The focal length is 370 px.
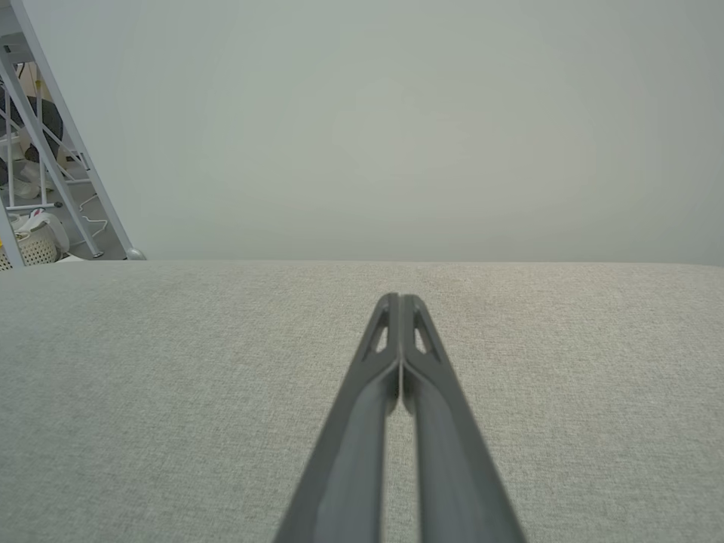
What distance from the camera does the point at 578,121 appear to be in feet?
1.47

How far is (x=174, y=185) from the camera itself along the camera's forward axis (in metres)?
0.68

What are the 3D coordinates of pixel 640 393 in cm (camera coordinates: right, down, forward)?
(18.7, 8.2, 23.4)

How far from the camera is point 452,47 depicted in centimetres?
44.7

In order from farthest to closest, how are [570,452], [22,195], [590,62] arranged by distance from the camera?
[22,195], [590,62], [570,452]

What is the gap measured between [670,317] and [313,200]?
0.50m

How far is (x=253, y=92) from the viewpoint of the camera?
0.55 meters

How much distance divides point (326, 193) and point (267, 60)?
0.20 metres

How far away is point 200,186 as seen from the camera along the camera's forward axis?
2.184ft

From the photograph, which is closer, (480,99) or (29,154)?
(480,99)

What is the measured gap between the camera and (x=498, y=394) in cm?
24.5

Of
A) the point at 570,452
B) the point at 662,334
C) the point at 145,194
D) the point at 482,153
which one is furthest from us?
the point at 145,194

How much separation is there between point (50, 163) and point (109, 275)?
105.2 centimetres

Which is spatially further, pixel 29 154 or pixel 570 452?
pixel 29 154

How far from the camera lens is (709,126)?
1.352 ft

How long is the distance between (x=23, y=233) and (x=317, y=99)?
3.912 feet

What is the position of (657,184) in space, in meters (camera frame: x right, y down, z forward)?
(0.394, -0.117, 0.463)

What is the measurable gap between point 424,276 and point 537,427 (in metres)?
0.19

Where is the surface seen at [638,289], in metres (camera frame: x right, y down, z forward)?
(0.264, 0.017, 0.336)

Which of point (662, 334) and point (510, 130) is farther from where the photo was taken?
point (510, 130)

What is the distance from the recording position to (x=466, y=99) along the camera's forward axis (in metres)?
0.47

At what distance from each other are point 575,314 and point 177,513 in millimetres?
317

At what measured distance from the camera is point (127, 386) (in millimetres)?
286
